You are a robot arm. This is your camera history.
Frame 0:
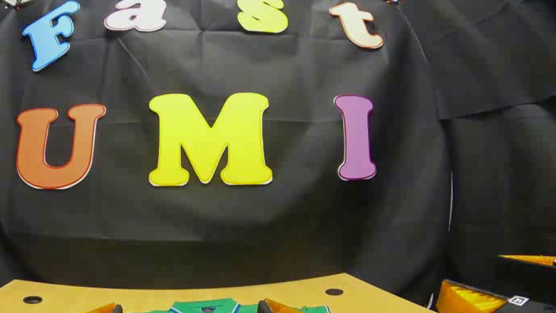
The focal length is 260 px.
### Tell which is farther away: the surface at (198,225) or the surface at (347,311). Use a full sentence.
Ranking the surface at (198,225) and the surface at (347,311) by depth, the farther comes out as the surface at (198,225).

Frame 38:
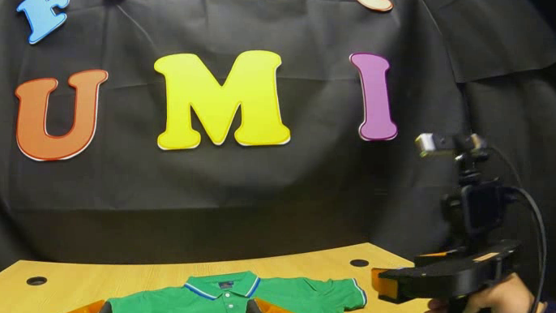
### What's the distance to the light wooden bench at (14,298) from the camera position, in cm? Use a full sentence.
From the viewpoint of this photo, the light wooden bench at (14,298) is 23.0 centimetres away.

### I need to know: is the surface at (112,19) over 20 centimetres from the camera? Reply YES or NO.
YES

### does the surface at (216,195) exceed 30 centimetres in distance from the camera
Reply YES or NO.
YES

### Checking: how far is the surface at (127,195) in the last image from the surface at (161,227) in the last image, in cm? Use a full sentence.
The segment joining the surface at (127,195) in the last image and the surface at (161,227) in the last image has a length of 12.8 centimetres.

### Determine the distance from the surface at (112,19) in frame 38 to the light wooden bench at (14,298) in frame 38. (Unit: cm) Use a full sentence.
Going straight from the surface at (112,19) in frame 38 to the light wooden bench at (14,298) in frame 38 covers 84.6 centimetres.

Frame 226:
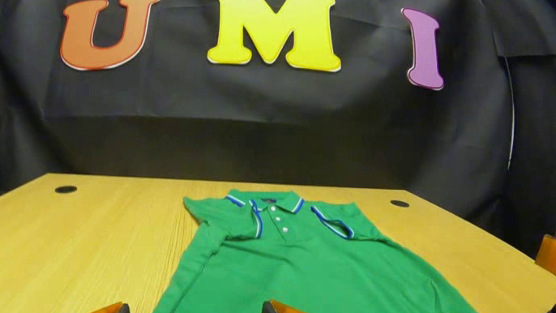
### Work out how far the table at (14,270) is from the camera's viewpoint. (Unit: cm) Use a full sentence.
From where the picture was taken, the table at (14,270) is about 15.6 centimetres away.

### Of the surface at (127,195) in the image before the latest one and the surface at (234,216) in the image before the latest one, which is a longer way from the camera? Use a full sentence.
For the surface at (127,195) in the image before the latest one versus the surface at (234,216) in the image before the latest one, the deeper object is the surface at (234,216) in the image before the latest one.

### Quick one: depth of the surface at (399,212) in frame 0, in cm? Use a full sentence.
Seen from the camera, the surface at (399,212) in frame 0 lies at a depth of 80.8 centimetres.

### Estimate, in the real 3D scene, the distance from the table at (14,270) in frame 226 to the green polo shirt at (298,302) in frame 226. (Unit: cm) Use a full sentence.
The table at (14,270) in frame 226 and the green polo shirt at (298,302) in frame 226 sit about 34.6 centimetres from each other.

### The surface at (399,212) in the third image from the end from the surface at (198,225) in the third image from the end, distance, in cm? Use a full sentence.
The distance from the surface at (399,212) in the third image from the end to the surface at (198,225) in the third image from the end is 65.8 centimetres.

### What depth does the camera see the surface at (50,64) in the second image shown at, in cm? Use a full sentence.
Along the camera's viewing axis, the surface at (50,64) in the second image shown is 47.7 centimetres out.

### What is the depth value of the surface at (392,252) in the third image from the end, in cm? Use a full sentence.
The surface at (392,252) in the third image from the end lies at roughly 80.8 centimetres from the camera.

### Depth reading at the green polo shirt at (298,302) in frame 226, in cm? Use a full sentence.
The distance from the camera to the green polo shirt at (298,302) in frame 226 is 24.5 centimetres.

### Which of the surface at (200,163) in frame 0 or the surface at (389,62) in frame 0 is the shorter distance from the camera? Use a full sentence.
From the camera's viewpoint, the closer of the surface at (200,163) in frame 0 and the surface at (389,62) in frame 0 is the surface at (200,163) in frame 0.

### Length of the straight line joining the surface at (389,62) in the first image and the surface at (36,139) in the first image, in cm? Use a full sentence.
The segment joining the surface at (389,62) in the first image and the surface at (36,139) in the first image has a length of 125.2 centimetres.

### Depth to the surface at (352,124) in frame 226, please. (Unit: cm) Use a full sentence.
The distance from the camera to the surface at (352,124) in frame 226 is 72.1 centimetres.

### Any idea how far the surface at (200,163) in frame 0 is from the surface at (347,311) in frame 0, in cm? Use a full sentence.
Between the surface at (200,163) in frame 0 and the surface at (347,311) in frame 0, the distance is 55.2 centimetres.

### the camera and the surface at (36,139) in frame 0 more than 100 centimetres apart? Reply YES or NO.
NO

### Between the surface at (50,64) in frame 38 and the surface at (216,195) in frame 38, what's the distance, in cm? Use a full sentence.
Going straight from the surface at (50,64) in frame 38 to the surface at (216,195) in frame 38 covers 63.8 centimetres.

